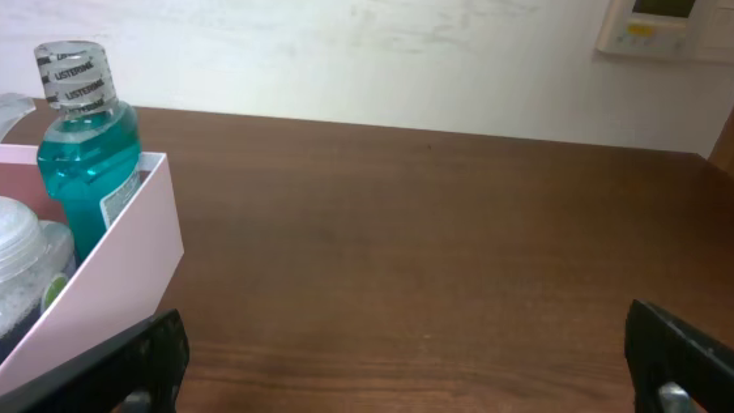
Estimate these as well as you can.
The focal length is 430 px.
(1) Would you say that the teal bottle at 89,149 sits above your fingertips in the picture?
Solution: yes
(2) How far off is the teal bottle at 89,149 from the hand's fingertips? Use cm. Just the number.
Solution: 22.1
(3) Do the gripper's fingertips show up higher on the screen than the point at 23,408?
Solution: yes
